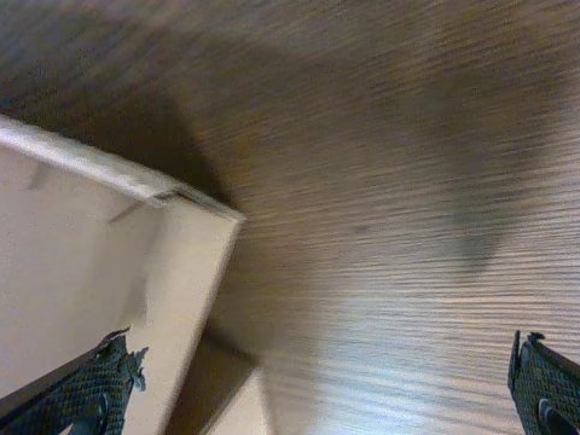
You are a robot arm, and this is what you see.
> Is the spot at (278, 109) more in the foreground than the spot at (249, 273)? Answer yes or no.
yes
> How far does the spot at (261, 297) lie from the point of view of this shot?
7.0 in
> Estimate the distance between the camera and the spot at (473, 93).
3.4 in
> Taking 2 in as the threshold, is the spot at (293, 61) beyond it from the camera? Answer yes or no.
yes
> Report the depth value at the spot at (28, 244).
7.4 in
